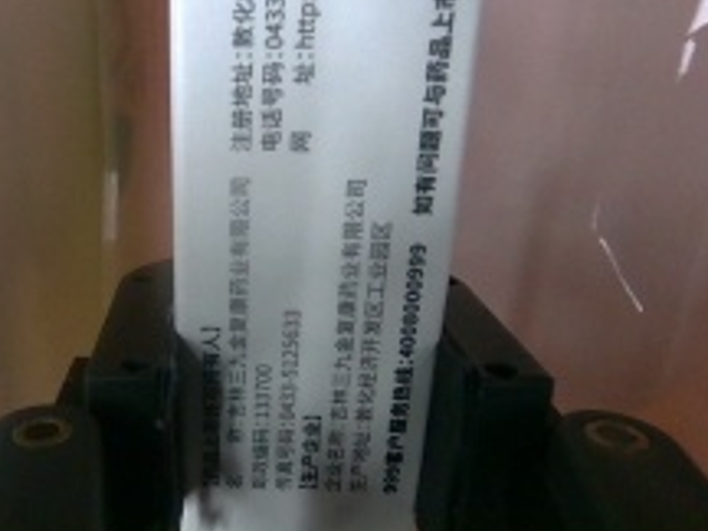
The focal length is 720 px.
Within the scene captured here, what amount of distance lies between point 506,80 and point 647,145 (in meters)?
0.040

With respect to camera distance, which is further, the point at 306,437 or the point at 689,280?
the point at 689,280

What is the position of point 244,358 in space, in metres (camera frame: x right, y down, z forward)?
(-0.013, 0.011, 0.080)

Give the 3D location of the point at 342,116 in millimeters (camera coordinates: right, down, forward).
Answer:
(-1, -15, 73)

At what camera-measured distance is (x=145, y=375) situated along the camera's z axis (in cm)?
7.1

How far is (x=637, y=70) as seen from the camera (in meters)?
0.193

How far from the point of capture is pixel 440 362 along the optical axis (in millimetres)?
84

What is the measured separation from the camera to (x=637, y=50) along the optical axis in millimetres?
191

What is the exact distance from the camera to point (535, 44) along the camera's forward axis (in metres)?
0.190

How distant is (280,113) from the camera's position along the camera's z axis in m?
0.072

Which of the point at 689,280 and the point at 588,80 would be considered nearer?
the point at 588,80

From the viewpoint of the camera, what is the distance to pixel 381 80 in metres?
0.073

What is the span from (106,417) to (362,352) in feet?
0.096

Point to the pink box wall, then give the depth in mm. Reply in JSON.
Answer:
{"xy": [670, 224], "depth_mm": 209}

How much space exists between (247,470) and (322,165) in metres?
0.038

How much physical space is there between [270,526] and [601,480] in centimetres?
4.0

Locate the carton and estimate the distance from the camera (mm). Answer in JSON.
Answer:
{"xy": [326, 204], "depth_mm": 76}

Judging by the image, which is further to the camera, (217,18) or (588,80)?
(588,80)

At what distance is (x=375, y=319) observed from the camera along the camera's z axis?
8.1 centimetres
